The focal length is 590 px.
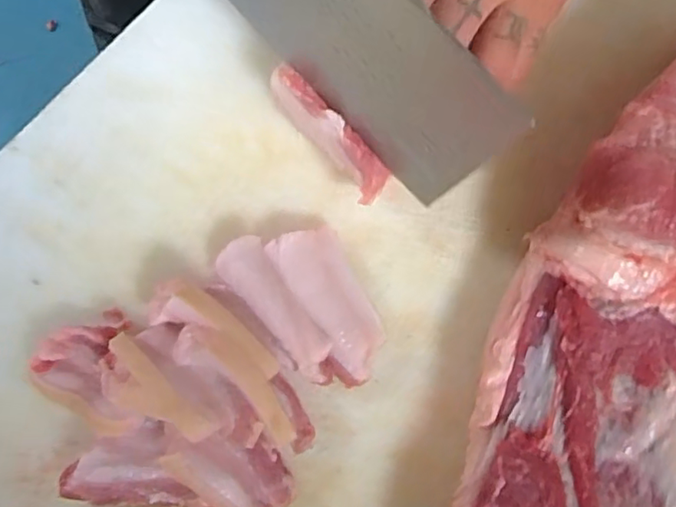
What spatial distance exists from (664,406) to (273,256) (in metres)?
0.193

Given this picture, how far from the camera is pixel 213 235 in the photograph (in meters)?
0.317

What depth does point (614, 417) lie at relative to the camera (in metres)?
0.280

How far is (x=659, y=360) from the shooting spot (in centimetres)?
28.1

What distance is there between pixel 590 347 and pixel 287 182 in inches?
6.71

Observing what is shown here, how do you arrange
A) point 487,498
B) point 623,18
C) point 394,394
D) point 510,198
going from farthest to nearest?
point 623,18
point 510,198
point 394,394
point 487,498

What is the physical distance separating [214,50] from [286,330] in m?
0.172

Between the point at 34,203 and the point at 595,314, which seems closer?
the point at 595,314

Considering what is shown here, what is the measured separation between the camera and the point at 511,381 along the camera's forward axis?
0.287m

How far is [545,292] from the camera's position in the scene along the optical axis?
11.46 inches

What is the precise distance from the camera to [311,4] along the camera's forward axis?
0.255 m

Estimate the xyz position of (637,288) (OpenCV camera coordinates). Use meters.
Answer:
(0.132, 0.016, 0.278)

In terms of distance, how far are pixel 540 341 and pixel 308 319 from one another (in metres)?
0.110

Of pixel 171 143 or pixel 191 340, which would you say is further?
pixel 171 143

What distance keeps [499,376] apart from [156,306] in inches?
6.65

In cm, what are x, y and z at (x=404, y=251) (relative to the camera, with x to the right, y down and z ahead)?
(3.6, -0.1, 32.9)

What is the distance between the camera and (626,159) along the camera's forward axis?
27.8 centimetres

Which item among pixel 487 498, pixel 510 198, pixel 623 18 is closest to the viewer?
pixel 487 498

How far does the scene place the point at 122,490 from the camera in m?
0.268

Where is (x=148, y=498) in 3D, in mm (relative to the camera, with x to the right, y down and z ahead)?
(-89, 115, 270)

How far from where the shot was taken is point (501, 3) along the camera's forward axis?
25.8 centimetres

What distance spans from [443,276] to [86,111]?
8.62 inches

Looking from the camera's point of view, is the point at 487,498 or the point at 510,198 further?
the point at 510,198
